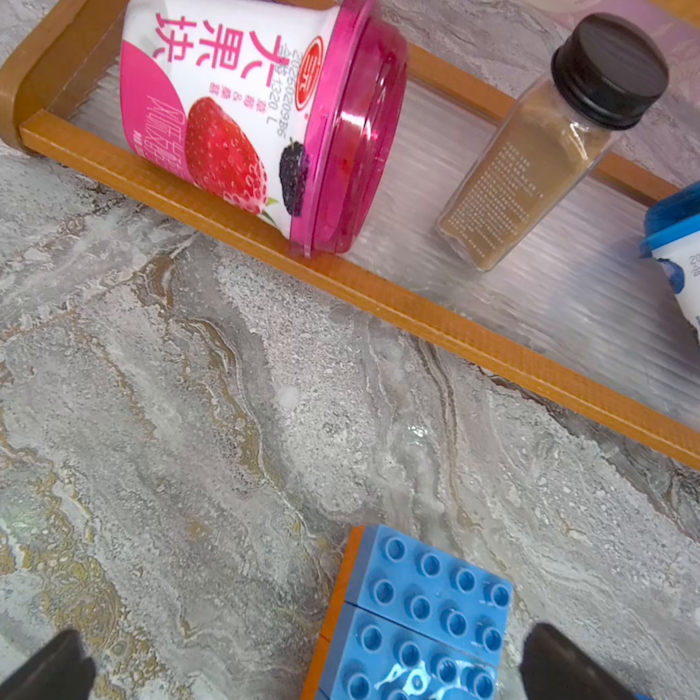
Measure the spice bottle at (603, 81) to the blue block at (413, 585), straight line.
195mm
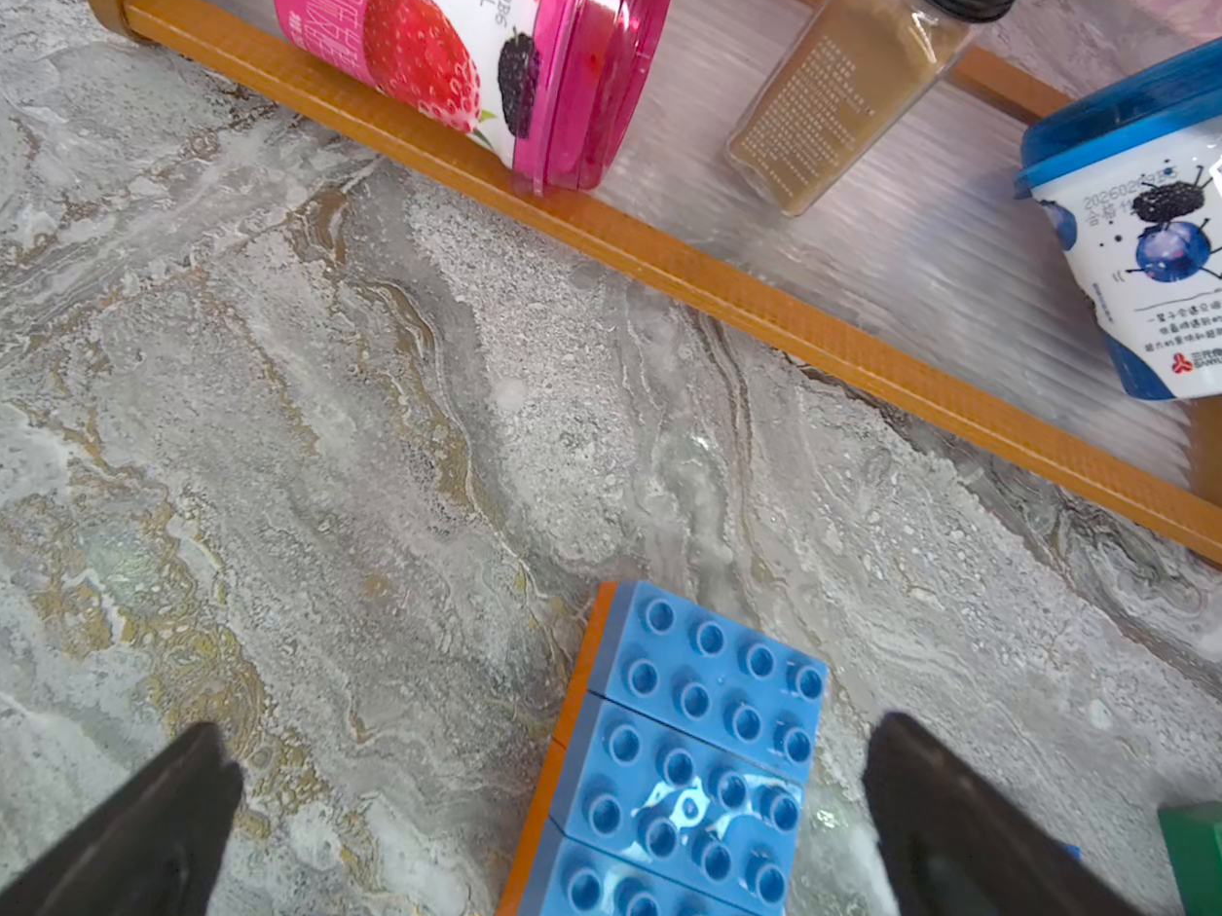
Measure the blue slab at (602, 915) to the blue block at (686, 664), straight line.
60mm
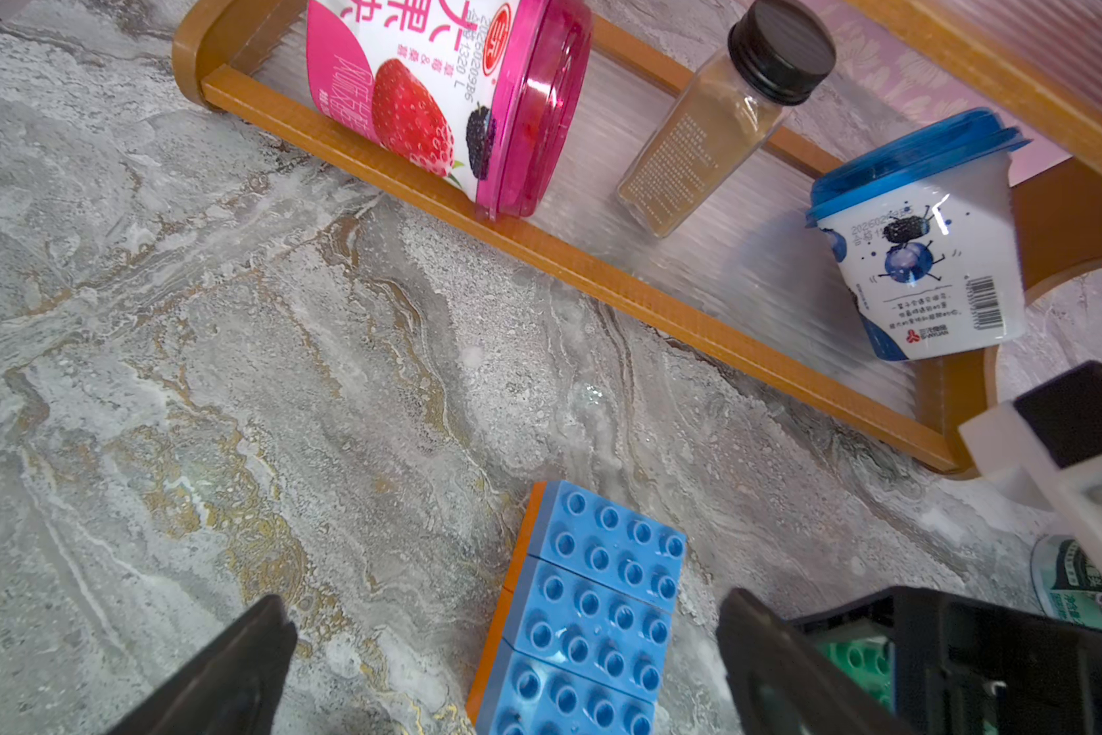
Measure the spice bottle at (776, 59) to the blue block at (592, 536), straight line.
194mm
